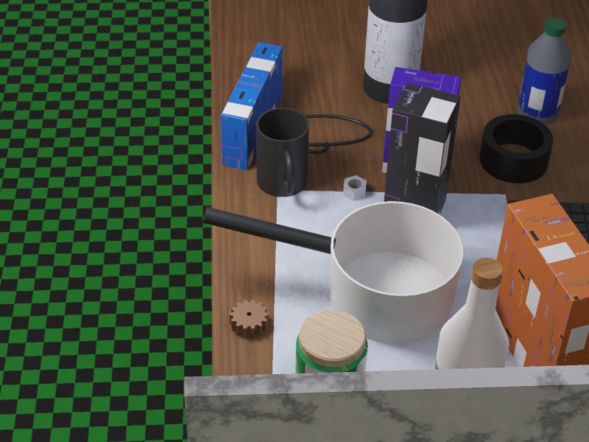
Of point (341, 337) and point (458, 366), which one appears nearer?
point (458, 366)

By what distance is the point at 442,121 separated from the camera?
1.57m

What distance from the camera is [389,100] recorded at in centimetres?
169.1

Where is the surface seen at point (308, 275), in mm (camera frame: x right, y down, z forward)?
(20, 75, 1633)

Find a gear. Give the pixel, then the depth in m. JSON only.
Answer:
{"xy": [249, 319], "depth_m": 1.550}

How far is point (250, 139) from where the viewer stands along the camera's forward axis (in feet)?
5.79

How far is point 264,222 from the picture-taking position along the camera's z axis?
5.076 feet

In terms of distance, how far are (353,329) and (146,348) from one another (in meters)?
1.33

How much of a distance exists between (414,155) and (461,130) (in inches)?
10.32

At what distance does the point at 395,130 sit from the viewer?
1.60m

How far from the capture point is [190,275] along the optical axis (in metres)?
2.85

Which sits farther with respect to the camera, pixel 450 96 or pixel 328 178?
pixel 328 178

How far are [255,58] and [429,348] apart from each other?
0.55 metres

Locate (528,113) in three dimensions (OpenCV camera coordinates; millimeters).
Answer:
(363, -168, 1865)

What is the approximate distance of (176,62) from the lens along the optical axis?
344.4 centimetres

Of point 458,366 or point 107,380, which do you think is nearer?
point 458,366

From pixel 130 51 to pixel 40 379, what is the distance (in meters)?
1.20

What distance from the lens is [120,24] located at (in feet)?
11.73
